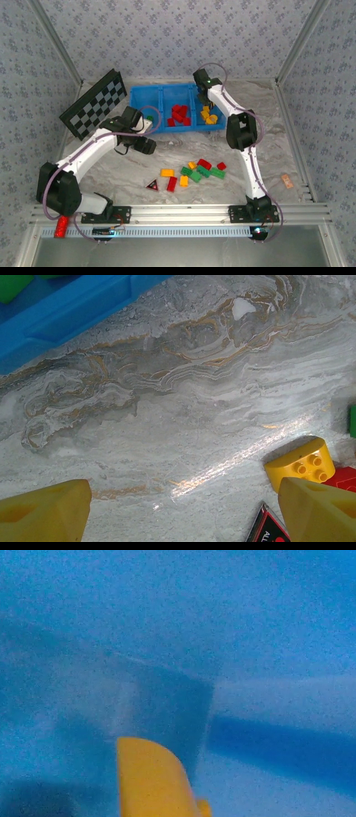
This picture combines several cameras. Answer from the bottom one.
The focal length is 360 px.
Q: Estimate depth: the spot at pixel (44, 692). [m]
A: It's 0.127 m away.
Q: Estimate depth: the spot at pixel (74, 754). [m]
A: It's 0.131 m away.
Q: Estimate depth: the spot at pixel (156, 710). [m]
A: It's 0.146 m away.
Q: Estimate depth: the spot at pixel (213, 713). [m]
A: It's 0.153 m away.
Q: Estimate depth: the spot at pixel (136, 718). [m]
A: It's 0.142 m away.
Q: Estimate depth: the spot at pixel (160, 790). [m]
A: It's 0.088 m away.
